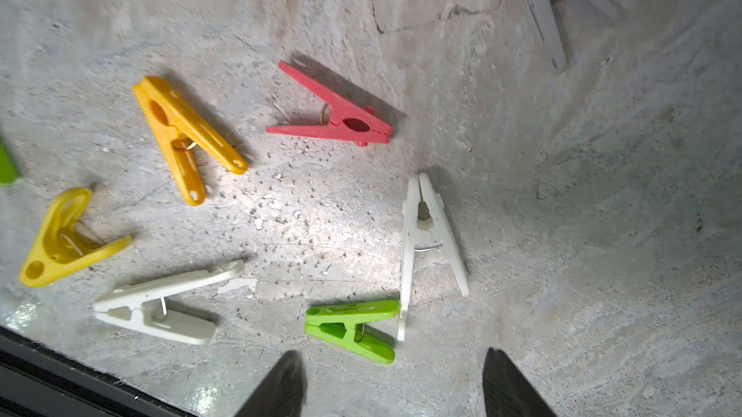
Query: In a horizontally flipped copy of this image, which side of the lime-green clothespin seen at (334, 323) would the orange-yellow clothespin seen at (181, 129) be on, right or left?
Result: right
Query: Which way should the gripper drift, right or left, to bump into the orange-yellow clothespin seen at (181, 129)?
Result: left
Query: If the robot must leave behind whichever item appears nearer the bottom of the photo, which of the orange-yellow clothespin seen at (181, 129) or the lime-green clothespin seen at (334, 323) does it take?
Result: the orange-yellow clothespin
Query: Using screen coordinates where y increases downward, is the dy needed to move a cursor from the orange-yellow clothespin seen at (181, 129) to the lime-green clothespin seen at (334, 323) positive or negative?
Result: positive
